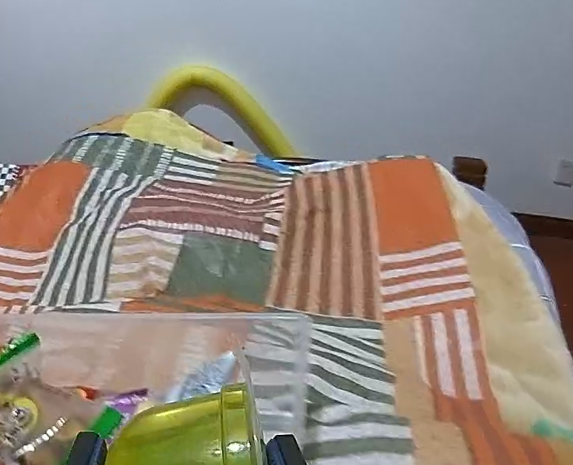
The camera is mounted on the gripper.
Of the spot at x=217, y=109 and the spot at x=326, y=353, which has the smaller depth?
The spot at x=326, y=353.
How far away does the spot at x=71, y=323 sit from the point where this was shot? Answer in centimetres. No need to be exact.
39 cm.
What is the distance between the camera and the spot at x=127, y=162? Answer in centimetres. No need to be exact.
74 cm.
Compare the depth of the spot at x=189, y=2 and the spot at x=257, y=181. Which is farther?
The spot at x=189, y=2.
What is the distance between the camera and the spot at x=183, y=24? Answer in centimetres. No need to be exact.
139 cm.
